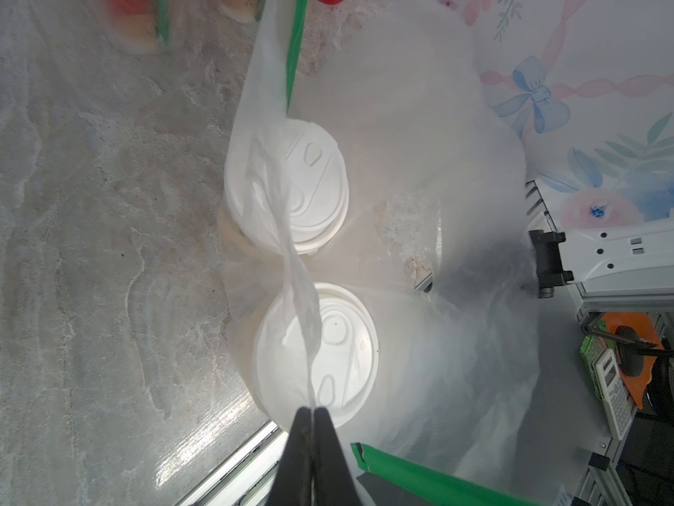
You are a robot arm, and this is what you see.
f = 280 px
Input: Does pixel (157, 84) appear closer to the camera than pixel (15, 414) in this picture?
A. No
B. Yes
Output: A
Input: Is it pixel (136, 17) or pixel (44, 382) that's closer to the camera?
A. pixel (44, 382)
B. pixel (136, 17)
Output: A
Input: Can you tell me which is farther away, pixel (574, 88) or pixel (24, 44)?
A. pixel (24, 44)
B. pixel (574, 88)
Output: B
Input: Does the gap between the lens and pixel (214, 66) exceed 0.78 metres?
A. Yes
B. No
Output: B
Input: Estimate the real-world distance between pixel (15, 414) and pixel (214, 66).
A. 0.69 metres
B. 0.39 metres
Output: B
